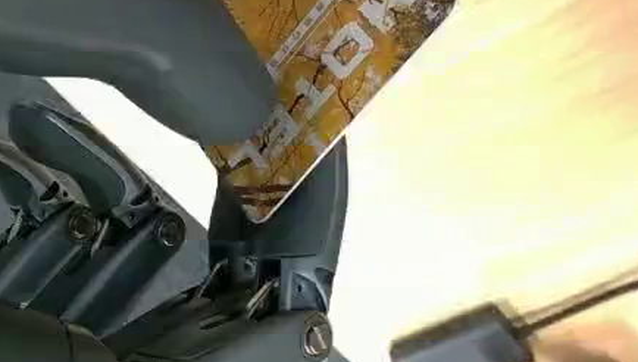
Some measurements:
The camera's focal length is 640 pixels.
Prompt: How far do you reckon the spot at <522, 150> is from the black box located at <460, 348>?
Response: 14 centimetres

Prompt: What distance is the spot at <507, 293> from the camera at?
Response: 36 centimetres

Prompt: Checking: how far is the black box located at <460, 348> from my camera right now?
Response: 37 centimetres

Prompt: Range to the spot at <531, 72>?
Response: 26 centimetres

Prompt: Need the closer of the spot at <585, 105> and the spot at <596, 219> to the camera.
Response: the spot at <585, 105>

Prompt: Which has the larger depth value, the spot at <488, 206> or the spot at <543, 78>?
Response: the spot at <488, 206>

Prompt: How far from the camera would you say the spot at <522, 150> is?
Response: 29 centimetres

